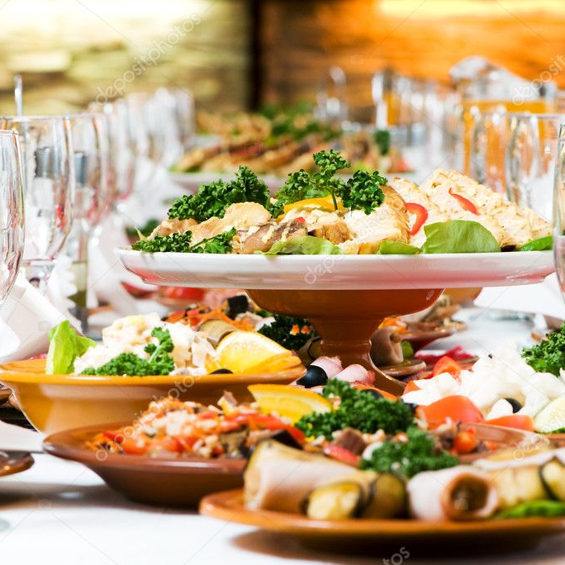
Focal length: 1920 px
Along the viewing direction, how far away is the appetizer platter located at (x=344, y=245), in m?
About 1.39 metres

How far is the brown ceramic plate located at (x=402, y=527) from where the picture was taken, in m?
About 0.98 metres

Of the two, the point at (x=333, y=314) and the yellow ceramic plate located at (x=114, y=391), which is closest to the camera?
The yellow ceramic plate located at (x=114, y=391)

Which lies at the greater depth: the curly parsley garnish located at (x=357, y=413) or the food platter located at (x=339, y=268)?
The food platter

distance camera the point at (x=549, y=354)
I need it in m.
About 1.34 metres

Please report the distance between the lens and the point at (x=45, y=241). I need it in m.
About 1.56 metres

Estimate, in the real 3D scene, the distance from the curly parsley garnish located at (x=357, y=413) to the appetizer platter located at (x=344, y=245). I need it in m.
About 0.31 metres

